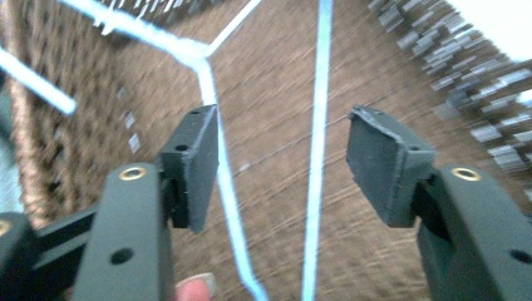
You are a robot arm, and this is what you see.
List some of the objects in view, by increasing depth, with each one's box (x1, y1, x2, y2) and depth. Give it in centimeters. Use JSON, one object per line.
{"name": "light blue strap", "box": [0, 48, 77, 115], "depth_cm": 11.9}
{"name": "light blue strap", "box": [301, 0, 332, 301], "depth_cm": 19.7}
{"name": "brown woven basket", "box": [3, 0, 493, 300], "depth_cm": 24.5}
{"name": "light blue strap", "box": [59, 0, 269, 301], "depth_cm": 25.8}
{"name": "light blue strap", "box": [206, 0, 261, 56], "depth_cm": 26.8}

